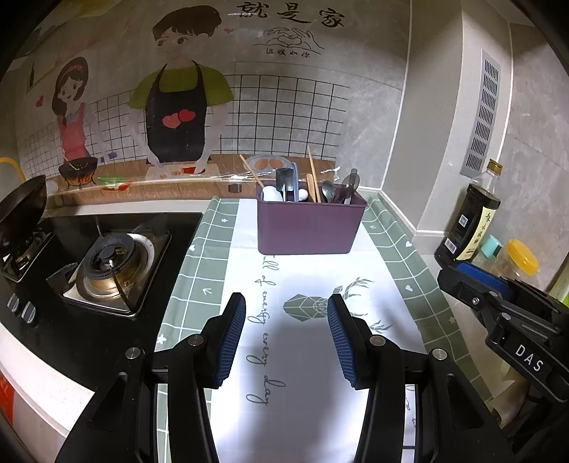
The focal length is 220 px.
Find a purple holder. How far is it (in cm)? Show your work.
Position in the image: (307, 227)
Endpoints: (257, 220), (358, 226)
Span in the image = √((358 - 257)² + (226 - 220)²) = 101 px
True span ≈ 17.8 cm
Depth = focal length · true span / span in the image = 220 · 17.8 / 101 = 38.8 cm
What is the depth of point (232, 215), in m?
0.485
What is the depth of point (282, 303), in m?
0.313
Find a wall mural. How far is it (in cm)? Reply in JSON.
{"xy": [155, 90], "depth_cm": 35.3}
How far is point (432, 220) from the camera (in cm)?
39.9
